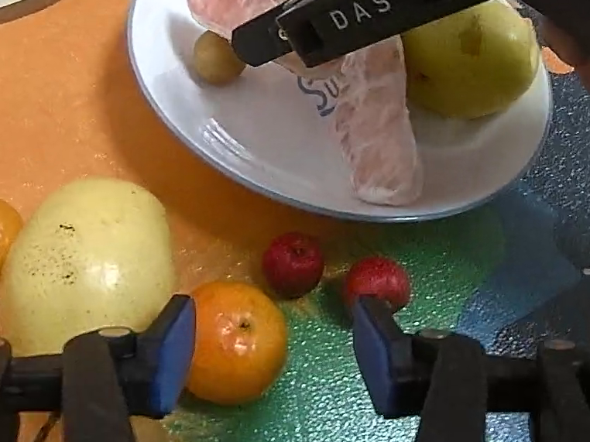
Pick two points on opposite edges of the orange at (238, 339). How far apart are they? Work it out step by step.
Actual size ≈ 4.2 cm
Opposite edges: (234, 405), (242, 282)
Size in the image = sqrt((242 - 234)^2 + (405 - 282)^2) = 123 px
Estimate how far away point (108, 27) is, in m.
0.300
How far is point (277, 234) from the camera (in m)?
0.243
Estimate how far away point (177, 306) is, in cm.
14.1
